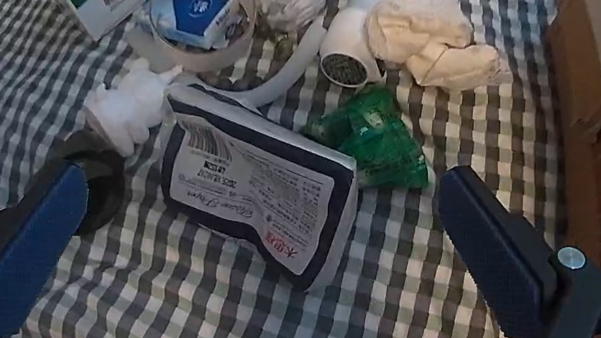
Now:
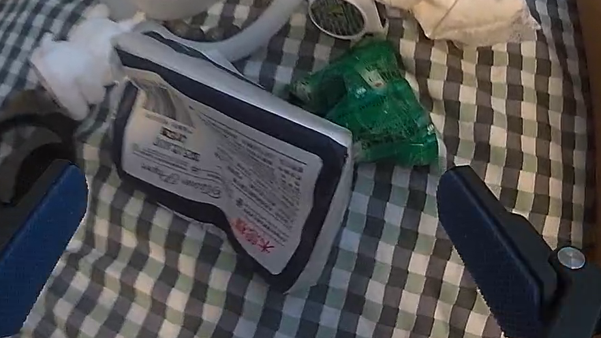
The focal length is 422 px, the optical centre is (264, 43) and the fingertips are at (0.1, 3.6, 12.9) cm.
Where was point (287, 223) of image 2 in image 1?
[307, 233]
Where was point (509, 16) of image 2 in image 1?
[484, 65]
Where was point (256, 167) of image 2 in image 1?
[283, 189]
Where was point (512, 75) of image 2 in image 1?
[491, 112]
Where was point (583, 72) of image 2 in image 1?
[555, 106]
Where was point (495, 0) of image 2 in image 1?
[473, 52]
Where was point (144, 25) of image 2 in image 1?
[183, 77]
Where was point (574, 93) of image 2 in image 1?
[546, 125]
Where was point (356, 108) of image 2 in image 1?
[360, 143]
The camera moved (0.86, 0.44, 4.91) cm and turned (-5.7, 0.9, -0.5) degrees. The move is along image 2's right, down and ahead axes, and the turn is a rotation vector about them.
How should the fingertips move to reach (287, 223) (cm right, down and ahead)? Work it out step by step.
In image 1: (307, 233)
Lens distortion: too large to triangulate
Estimated depth: about 15.1 cm
Right of the camera: about 0.9 cm
Down from the camera: about 6.9 cm
Offset = (right, down, depth) - fingertips = (0.9, 6.9, 15.1) - (0.1, 3.6, 12.9) = (0.8, 3.3, 2.2) cm
Would closing now pinch that exact spot? no
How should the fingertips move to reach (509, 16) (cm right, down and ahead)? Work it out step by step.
In image 1: (484, 65)
Lens distortion: too large to triangulate
Estimated depth: about 17.4 cm
Right of the camera: about 11.5 cm
Down from the camera: about -1.3 cm
Offset = (right, down, depth) - fingertips = (11.5, -1.3, 17.4) - (0.1, 3.6, 12.9) = (11.4, -4.9, 4.5) cm
Would closing now pinch that exact spot? no
